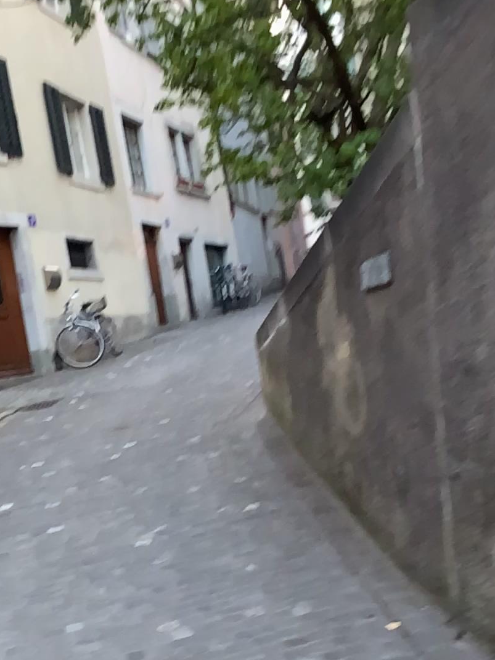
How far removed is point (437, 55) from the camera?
127 inches

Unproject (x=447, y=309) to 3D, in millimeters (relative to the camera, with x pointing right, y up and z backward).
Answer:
(668, 68, -3352)

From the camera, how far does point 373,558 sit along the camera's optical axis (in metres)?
4.29

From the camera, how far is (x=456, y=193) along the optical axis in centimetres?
321

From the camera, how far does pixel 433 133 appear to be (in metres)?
3.30

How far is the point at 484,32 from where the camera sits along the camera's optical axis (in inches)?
117

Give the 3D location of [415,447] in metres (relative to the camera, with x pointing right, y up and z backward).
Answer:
(0.63, -0.45, -3.75)

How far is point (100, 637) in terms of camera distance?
3.89 metres

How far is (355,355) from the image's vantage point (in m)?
4.60

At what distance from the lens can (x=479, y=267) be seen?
10.2ft

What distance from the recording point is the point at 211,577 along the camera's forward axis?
4.40 metres
